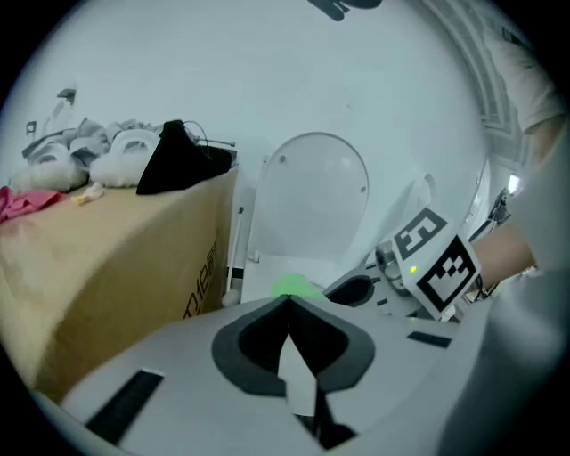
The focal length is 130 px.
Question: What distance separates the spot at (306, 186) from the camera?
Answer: Close to 35.3 cm.

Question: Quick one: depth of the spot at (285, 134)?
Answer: Approximately 46.7 cm.

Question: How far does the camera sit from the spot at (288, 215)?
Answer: 37.9 cm or so.

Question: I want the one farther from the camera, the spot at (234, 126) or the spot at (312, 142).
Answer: My answer is the spot at (234, 126).

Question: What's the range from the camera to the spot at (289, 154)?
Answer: Around 31.0 cm.

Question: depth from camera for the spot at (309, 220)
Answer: I'd estimate 39.7 cm.

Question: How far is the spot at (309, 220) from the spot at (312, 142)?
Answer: Roughly 21.8 cm.

